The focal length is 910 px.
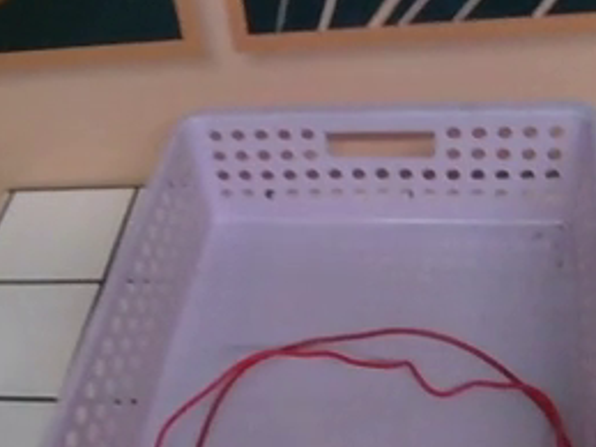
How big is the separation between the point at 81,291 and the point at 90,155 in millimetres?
116

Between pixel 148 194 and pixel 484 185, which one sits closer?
pixel 148 194

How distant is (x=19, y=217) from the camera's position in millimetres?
663

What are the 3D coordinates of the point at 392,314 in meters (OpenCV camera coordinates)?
(0.056, 0.055, 0.540)

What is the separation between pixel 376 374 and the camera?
0.507m

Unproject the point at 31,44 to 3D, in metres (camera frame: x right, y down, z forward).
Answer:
(-0.175, -0.115, 0.609)

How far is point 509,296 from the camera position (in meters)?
0.539

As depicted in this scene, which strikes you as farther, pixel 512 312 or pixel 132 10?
pixel 132 10

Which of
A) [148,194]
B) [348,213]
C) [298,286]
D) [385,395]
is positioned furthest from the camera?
[348,213]

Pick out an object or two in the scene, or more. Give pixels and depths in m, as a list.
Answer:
- lilac basket (228,157): 0.596 m

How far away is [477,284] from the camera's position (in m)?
0.551

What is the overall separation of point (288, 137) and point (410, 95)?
0.285 feet

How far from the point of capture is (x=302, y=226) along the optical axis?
61.0cm

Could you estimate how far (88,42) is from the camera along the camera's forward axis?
0.605 metres

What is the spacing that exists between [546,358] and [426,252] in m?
0.111

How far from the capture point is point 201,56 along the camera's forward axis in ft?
1.978

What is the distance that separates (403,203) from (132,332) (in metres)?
0.202

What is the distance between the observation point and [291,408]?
1.624 feet
